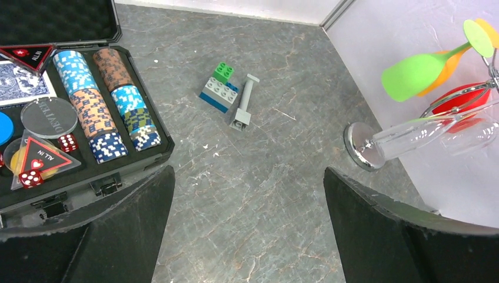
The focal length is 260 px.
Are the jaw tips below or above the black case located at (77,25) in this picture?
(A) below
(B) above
(A)
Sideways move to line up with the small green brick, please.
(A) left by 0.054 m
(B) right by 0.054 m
(A)
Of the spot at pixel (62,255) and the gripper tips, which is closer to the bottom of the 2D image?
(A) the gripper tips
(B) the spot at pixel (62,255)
(B)
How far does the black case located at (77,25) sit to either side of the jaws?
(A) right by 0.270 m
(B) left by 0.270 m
(B)
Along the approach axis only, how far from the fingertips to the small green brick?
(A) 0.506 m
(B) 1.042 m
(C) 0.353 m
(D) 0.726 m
(C)
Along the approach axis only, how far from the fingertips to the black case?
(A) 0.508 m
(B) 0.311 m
(B)
